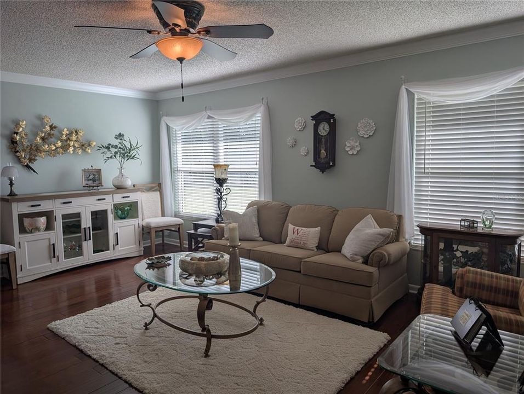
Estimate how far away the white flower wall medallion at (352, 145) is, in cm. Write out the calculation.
Edges: (352, 137), (352, 155)
Real size: about 20.3 cm
Size in the image = 155 - 137 = 18 px
Focal length: about 370 px
Depth = focal length * real size / size in the image = 370 * 20.3 / 18 = 417.3 cm
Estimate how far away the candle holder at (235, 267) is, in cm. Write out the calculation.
Edges: (234, 245), (234, 292)
Real size: about 37.5 cm
Size in the image = 292 - 245 = 47 px
Depth = focal length * real size / size in the image = 370 * 37.5 / 47 = 295.2 cm
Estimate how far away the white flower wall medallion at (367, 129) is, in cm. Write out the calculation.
Edges: (366, 118), (366, 138)
Real size: about 22.7 cm
Size in the image = 138 - 118 = 20 px
Depth = focal length * real size / size in the image = 370 * 22.7 / 20 = 419.9 cm
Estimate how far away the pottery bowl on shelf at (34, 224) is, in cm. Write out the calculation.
Edges: (23, 224), (46, 224)
Real size: about 28.9 cm
Size in the image = 46 - 23 = 23 px
Depth = focal length * real size / size in the image = 370 * 28.9 / 23 = 464.9 cm
